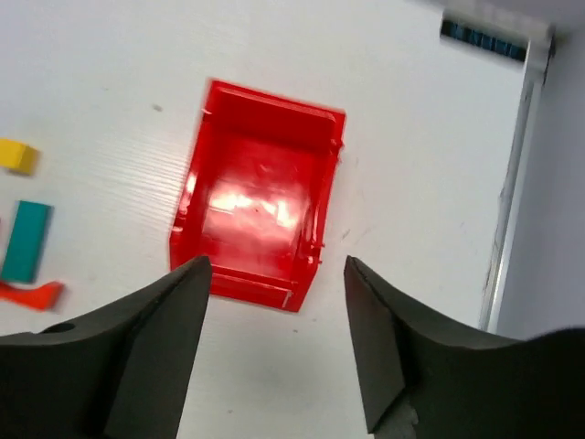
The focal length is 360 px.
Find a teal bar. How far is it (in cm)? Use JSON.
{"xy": [29, 230], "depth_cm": 32.4}
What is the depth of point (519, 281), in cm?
39.4
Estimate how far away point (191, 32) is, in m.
0.37
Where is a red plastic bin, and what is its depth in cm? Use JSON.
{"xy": [254, 200], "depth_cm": 36.0}
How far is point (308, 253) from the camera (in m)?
0.29
